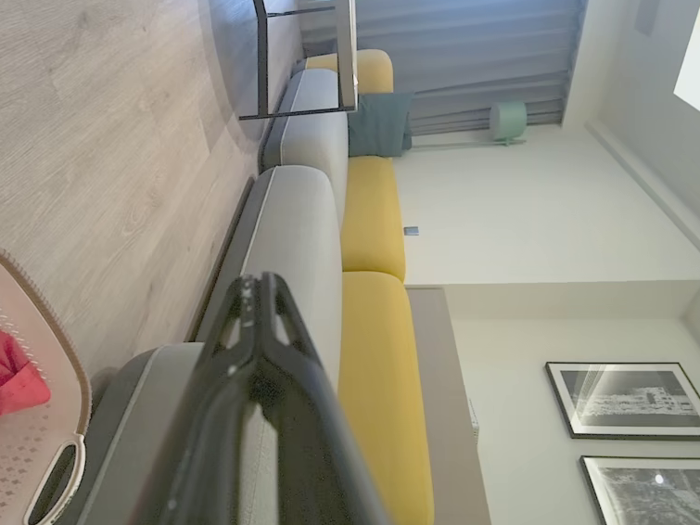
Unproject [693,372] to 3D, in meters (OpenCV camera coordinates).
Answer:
(1.690, 0.541, 2.564)

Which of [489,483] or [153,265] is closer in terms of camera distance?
[153,265]

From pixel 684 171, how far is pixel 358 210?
217.8 cm

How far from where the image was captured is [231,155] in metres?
1.589

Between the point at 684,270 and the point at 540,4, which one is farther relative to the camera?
the point at 540,4

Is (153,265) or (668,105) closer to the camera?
(153,265)

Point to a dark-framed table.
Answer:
[299, 19]

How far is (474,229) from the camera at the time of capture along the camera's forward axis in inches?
123.04

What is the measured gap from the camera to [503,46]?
386.0 cm

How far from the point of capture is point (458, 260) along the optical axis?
113.41 inches

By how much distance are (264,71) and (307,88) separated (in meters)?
0.835

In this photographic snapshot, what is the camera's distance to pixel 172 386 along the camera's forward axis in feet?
2.296

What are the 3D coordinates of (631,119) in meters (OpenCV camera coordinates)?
(2.129, -1.106, 3.745)

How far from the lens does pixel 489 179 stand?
363.2cm

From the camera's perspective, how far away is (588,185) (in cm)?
347.9

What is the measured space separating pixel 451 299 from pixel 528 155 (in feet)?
5.899

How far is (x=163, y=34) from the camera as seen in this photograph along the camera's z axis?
1044 mm

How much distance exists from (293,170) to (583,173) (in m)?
2.619
